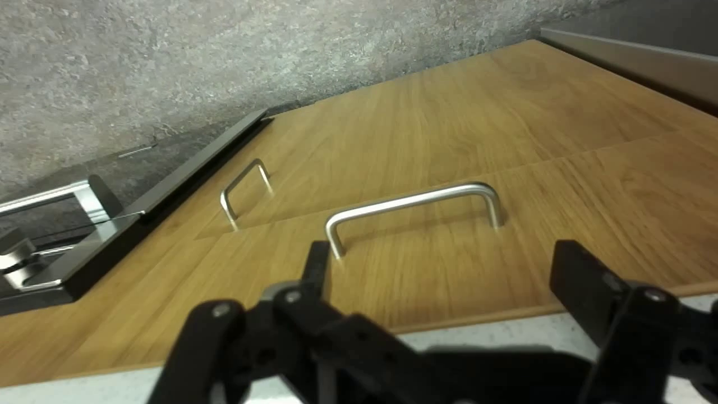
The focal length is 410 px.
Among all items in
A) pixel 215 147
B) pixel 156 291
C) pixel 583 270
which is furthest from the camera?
pixel 215 147

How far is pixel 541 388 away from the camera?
0.277 ft

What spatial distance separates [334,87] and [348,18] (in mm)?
152

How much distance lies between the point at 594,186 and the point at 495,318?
0.13 metres

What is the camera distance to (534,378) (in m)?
0.09

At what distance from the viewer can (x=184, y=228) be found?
45.0 centimetres

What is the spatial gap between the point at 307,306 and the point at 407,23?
2.877 ft

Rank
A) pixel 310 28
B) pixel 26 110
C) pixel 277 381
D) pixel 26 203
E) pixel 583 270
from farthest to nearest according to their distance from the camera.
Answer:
pixel 26 110 → pixel 310 28 → pixel 26 203 → pixel 277 381 → pixel 583 270

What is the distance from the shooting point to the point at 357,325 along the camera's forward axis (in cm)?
9.5

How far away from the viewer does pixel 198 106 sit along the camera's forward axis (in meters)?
1.02

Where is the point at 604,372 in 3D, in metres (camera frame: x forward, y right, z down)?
(0.078, 0.046, 0.032)

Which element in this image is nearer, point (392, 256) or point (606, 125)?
point (392, 256)

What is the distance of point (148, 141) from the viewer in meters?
1.08

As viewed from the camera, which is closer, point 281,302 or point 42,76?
point 281,302

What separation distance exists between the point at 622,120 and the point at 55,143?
1.31m

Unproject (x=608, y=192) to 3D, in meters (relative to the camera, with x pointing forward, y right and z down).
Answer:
(0.255, 0.153, -0.007)

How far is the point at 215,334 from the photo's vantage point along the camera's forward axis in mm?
98

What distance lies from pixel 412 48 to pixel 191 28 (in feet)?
1.64

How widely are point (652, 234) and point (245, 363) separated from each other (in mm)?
205

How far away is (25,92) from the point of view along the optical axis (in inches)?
41.60

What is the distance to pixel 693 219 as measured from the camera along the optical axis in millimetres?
208

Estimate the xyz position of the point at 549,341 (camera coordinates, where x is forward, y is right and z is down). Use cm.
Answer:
(16.2, 7.4, 5.5)
